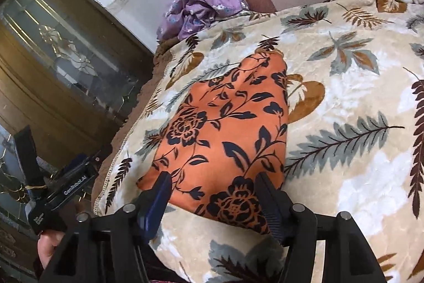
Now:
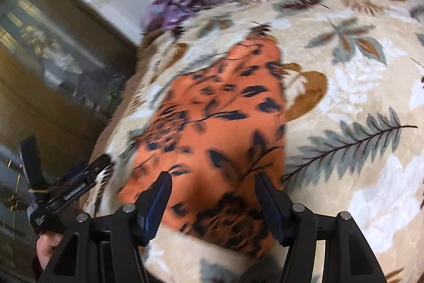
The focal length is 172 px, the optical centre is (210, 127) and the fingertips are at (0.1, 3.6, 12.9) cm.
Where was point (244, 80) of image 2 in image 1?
[253, 88]
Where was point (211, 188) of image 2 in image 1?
[223, 174]
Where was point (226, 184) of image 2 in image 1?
[236, 170]
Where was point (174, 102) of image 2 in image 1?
[191, 105]
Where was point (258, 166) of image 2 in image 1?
[263, 155]
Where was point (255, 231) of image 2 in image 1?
[260, 208]
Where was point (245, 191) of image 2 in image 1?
[252, 175]
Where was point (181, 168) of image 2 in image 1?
[198, 159]
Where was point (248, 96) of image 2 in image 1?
[256, 101]
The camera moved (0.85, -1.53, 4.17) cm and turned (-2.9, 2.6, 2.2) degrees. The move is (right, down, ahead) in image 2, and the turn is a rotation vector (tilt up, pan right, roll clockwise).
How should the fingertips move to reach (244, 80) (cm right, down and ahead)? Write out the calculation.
In image 1: (253, 88)
Lens distortion: small
Corrected for the turn = (253, 88) rotated by (2.9, -2.6, -2.2) degrees = (244, 78)
Shift in y = 78 - 80 = -2 px, too small to triangulate
Depth: about 20.6 cm
Right of the camera: about 4.2 cm
Down from the camera: about -5.9 cm
Offset = (right, down, depth) - fingertips = (4.2, -5.9, 20.6) - (0.1, 3.6, 12.9) = (4.1, -9.5, 7.7) cm
Would closing now pinch that exact spot? no
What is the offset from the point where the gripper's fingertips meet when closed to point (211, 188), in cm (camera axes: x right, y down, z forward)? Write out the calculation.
In image 1: (223, 174)
Lens distortion: small
Corrected for the turn = (223, 174) rotated by (2.9, -2.6, -2.2) degrees = (217, 164)
Shift in y = 164 - 188 = -24 px
Pixels from centre = 164 - 127 = 37 px
Depth = (focal length * move down - pixels from centre * move ahead) / shift = (172 * (-1.53) - 37 * 4.17) / (-24) = (-263.16 - 154.29) / (-24) = -417.45 / (-24) = 17.4 cm
Right of the camera: about 0.1 cm
Down from the camera: about 6.5 cm
Offset = (right, down, depth) - fingertips = (0.1, 6.5, 17.4) - (0.1, 3.6, 12.9) = (0.0, 2.9, 4.5) cm
Would closing now pinch that exact spot? no
